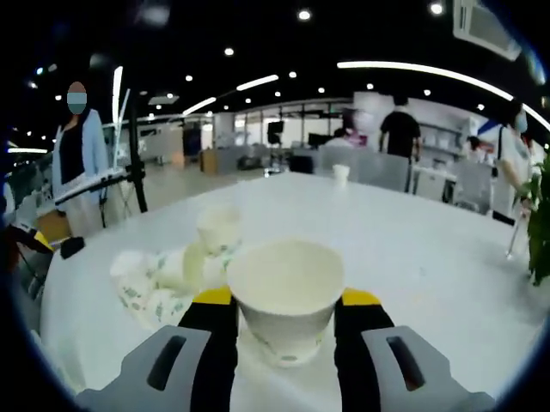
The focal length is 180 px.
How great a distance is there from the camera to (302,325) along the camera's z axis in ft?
0.233

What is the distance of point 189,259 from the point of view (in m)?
0.192

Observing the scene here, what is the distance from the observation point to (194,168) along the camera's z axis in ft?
17.409

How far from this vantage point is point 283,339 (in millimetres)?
79

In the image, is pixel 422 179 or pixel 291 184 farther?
pixel 422 179

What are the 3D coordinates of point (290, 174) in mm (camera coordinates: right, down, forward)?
(31, -187, 1011)

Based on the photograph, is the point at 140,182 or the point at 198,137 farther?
the point at 198,137

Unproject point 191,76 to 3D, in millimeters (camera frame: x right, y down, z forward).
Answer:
(-2111, -2972, 2914)

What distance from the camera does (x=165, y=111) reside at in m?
4.445

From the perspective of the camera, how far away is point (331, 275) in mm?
89

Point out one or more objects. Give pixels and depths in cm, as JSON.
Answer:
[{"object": "white paper cup", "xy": [285, 299], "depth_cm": 7.7}]

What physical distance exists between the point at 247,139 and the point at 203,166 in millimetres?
1621

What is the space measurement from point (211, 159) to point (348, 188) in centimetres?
494.7

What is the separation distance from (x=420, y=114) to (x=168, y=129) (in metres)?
7.306

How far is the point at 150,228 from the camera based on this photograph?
37.4cm

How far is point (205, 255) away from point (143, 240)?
249 millimetres

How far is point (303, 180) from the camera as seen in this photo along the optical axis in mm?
868

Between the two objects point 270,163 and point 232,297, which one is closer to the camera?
point 232,297
